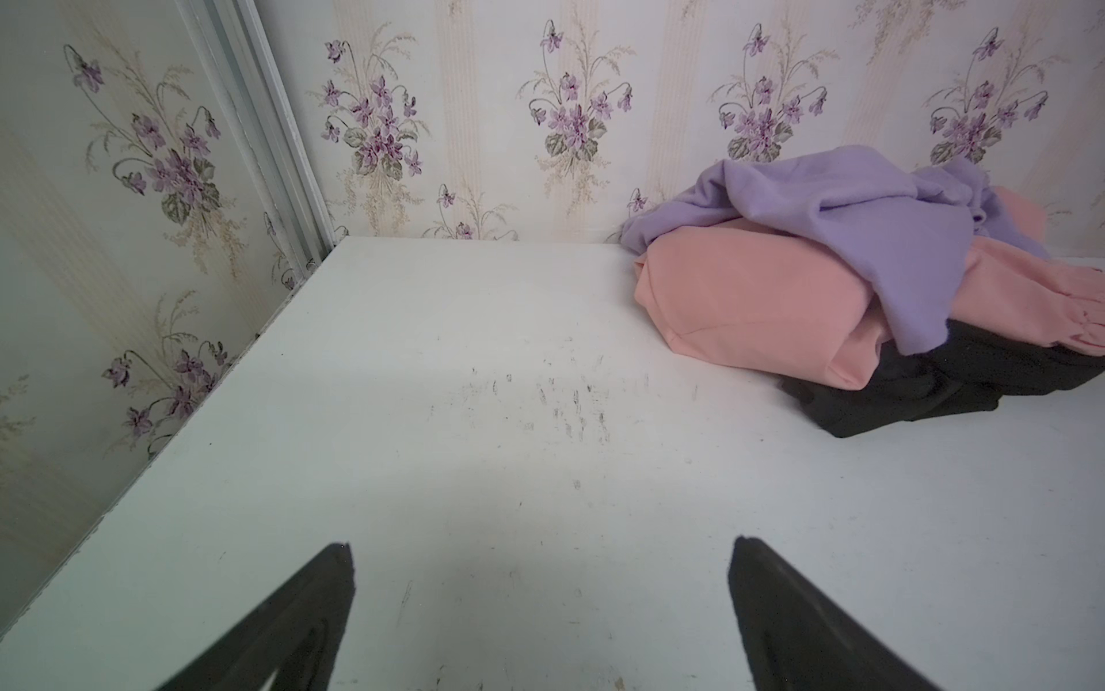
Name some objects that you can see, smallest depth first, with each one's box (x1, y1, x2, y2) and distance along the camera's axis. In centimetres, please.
purple cloth: [621, 146, 1047, 355]; 26.8 cm
pink cloth: [635, 219, 1105, 390]; 28.0 cm
black cloth: [782, 321, 1105, 438]; 28.6 cm

